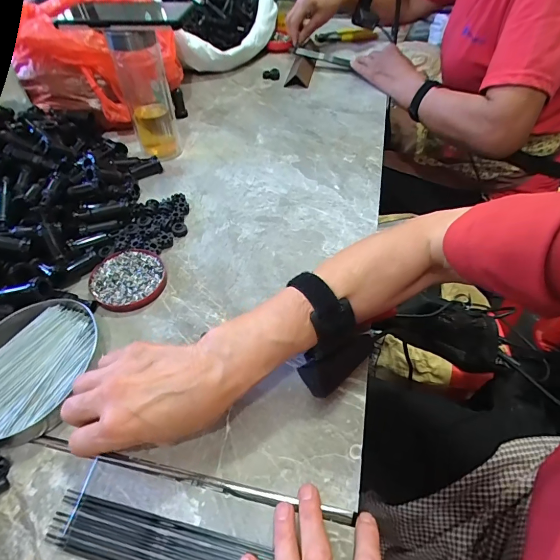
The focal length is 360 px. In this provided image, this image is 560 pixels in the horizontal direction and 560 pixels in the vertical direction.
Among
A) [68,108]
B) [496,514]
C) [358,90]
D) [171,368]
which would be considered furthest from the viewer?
[358,90]

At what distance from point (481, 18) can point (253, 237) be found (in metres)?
0.520

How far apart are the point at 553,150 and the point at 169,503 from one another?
2.849 ft

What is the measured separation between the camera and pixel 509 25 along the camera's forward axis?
0.511 metres

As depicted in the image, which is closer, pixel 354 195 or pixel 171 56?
pixel 354 195

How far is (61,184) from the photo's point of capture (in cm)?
45.4

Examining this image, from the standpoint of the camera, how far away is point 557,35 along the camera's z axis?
19.24 inches

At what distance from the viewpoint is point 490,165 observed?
0.751 m

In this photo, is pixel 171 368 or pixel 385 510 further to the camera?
pixel 385 510

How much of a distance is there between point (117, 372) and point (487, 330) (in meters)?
0.523

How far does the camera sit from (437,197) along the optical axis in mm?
825

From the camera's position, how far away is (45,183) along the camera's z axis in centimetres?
45.1

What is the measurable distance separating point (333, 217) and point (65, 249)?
1.075ft

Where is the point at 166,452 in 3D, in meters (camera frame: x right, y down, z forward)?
(-0.094, 0.143, 0.301)

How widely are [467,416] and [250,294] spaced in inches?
12.80

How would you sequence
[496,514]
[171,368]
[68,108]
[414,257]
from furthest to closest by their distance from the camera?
[68,108] → [496,514] → [414,257] → [171,368]

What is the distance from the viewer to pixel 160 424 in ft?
0.825

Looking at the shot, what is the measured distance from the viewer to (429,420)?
1.494ft

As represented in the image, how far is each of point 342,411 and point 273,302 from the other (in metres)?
0.119

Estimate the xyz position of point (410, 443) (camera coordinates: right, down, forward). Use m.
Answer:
(0.158, 0.198, 0.441)

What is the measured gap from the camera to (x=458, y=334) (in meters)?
0.580

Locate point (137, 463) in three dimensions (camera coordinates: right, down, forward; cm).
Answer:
(-11.6, 14.9, 29.7)

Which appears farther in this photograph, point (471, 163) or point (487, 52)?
point (471, 163)
